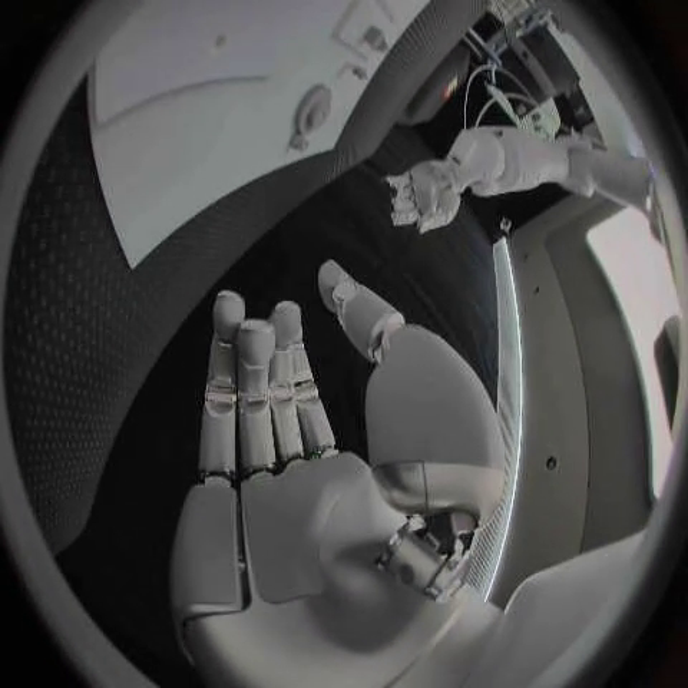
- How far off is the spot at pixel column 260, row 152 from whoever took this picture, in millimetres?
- 164 millimetres
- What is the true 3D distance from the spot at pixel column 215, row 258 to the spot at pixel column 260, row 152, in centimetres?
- 14.0 centimetres
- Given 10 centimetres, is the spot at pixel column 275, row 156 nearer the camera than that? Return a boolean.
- false
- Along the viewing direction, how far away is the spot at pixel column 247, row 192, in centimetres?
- 20.7 centimetres
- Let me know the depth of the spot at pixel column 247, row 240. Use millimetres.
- 287 millimetres
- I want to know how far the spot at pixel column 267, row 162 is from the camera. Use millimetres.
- 189 millimetres
